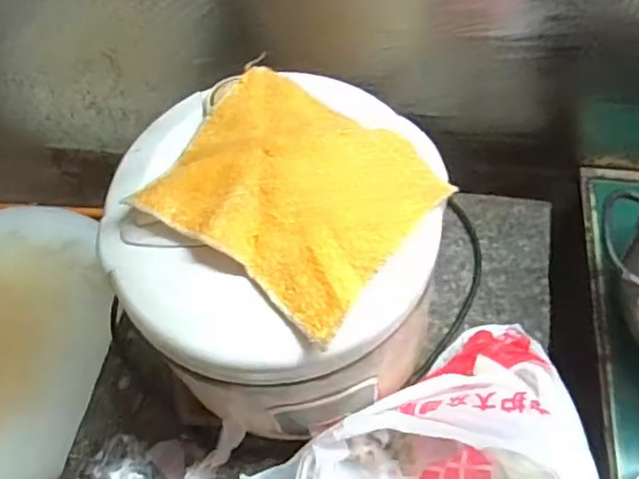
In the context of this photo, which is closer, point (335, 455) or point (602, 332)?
point (335, 455)

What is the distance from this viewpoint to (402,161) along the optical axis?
0.460 meters

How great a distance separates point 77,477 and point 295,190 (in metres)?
0.397

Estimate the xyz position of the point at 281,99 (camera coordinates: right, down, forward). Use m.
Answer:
(-0.030, -0.108, 0.488)

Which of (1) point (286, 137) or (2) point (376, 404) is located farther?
(2) point (376, 404)

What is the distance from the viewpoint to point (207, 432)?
0.587 metres

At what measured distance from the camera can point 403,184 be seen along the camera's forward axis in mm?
451

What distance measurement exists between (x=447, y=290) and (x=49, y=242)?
1.700ft

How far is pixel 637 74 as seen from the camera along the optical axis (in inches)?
29.31

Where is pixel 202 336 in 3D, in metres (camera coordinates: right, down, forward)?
(-0.082, 0.068, 0.441)

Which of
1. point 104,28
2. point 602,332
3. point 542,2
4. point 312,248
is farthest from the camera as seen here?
point 542,2

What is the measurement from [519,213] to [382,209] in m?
0.339

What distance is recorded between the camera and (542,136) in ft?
2.699

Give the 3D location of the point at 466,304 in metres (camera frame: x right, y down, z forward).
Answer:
(0.155, 0.070, 0.668)

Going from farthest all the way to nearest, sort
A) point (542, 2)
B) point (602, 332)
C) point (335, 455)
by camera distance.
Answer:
point (542, 2), point (602, 332), point (335, 455)

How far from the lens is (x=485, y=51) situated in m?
0.823

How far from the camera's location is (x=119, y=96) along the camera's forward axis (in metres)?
0.753

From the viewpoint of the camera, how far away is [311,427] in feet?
1.729

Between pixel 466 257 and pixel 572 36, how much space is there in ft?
0.989

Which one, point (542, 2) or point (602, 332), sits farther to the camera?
point (542, 2)

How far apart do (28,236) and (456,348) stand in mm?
577

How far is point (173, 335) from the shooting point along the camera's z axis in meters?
0.442

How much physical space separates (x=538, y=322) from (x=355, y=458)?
0.249m
